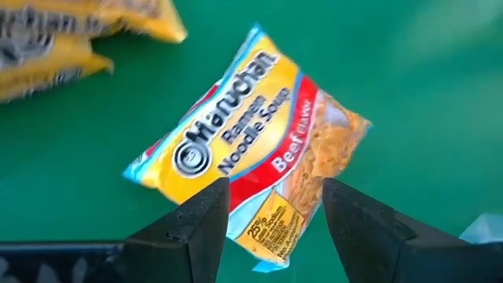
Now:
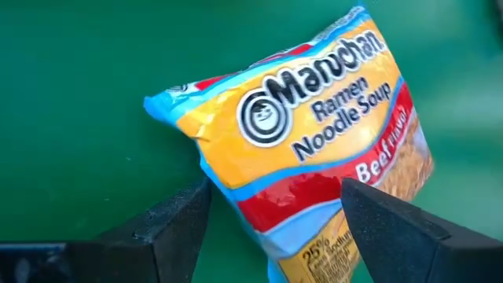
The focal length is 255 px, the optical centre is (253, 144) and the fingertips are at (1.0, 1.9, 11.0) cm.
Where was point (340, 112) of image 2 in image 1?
[246, 130]
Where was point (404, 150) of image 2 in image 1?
[317, 131]
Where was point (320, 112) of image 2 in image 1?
[229, 137]
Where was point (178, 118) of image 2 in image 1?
[141, 179]
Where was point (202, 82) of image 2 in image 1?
[149, 150]
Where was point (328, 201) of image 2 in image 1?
[256, 194]
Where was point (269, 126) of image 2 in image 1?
[197, 162]
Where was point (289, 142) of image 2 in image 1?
[214, 166]
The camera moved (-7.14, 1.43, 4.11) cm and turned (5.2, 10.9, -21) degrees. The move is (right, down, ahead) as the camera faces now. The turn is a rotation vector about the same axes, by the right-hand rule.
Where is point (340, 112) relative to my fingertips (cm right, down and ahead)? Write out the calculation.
Same point in image 1: (246, 130)
Lens distortion: small
With the camera's turn undone = (246, 130) rotated by (-5.2, -10.9, 21) degrees = (199, 142)
Disparity in x = 199 - 340 = -141 px
Pixels from centre = 199 - 253 = -54 px
Depth = (focal length · move right - pixels from centre · move ahead) / disparity = (255 · (-7.14) - (-54) · 4.11) / (-141) = (-1820.7 - (-221.94)) / (-141) = -1598.76 / (-141) = 11.3 cm
Right of the camera = (x - centre x) · depth / focal length = (340 - 253) · 11.3 / 255 = 3.9 cm
Down from the camera = (y - centre y) · depth / focal length = (112 - 144) · 11.3 / 255 = -1.4 cm
From the fingertips = (right, down, depth) - fingertips = (3.9, -1.4, 11.3) - (1.0, 1.9, 11.0) = (2.9, -3.3, 0.3) cm
Between the fingers? no
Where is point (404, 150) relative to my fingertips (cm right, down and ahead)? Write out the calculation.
Same point in image 1: (317, 131)
Lens distortion: small
With the camera's turn undone = (317, 131) rotated by (-5.2, -10.9, 21) degrees = (265, 168)
Disparity in x = 265 - 404 = -139 px
Pixels from centre = 265 - 253 = 12 px
Depth = (focal length · move right - pixels from centre · move ahead) / disparity = (255 · (-7.14) - 12 · 4.11) / (-139) = (-1820.7 - 49.32) / (-139) = -1870.02 / (-139) = 13.5 cm
Right of the camera = (x - centre x) · depth / focal length = (404 - 253) · 13.5 / 255 = 8.0 cm
Down from the camera = (y - centre y) · depth / focal length = (150 - 144) · 13.5 / 255 = 0.3 cm
From the fingertips = (right, down, depth) - fingertips = (8.0, 0.3, 13.5) - (1.0, 1.9, 11.0) = (7.0, -1.6, 2.5) cm
Between the fingers? no
